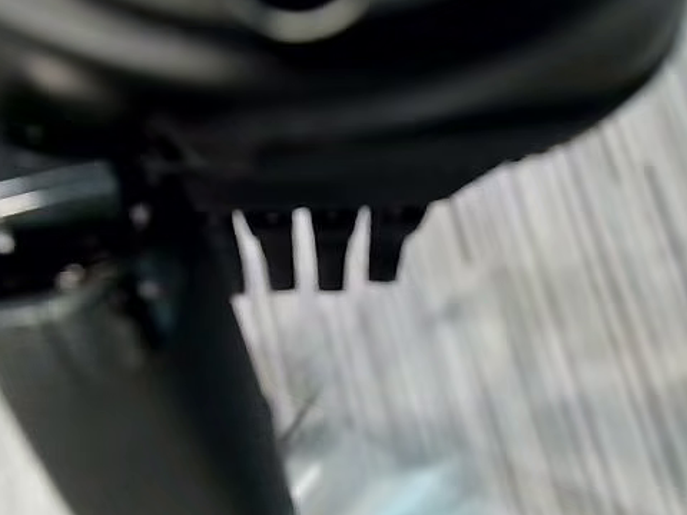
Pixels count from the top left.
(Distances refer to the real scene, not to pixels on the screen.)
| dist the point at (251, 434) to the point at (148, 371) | 1 inch |
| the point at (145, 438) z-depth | 2 inches |
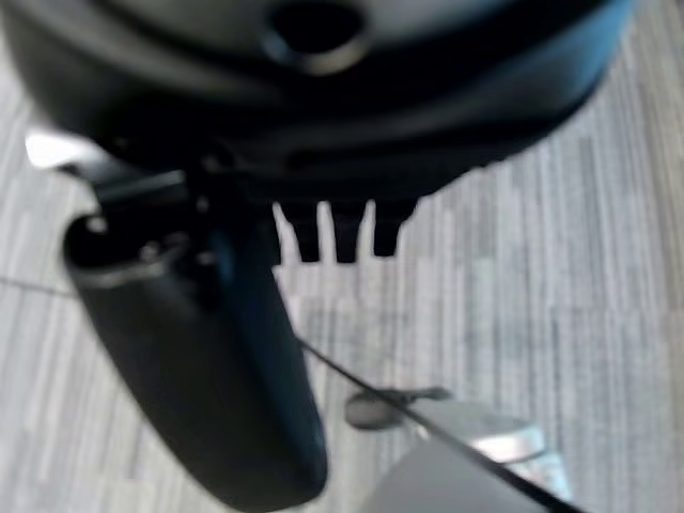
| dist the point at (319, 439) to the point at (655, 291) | 34 inches |
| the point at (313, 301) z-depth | 27 inches |
